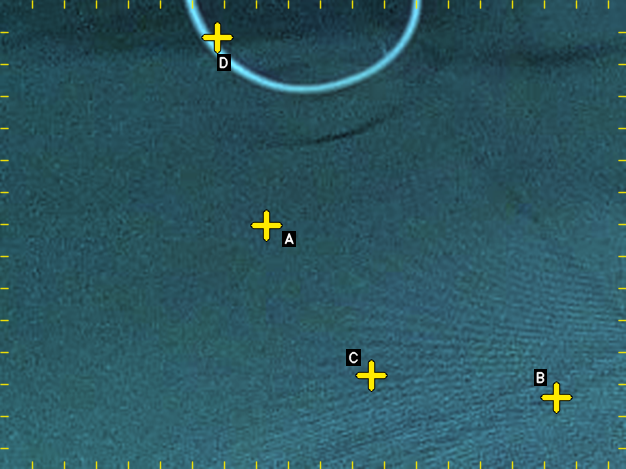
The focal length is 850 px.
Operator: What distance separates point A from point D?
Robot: About 4.8 in.
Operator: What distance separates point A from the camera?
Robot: About 11.5 in.
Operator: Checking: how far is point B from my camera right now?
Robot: About 9.0 in.
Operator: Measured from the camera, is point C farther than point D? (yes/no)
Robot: No.
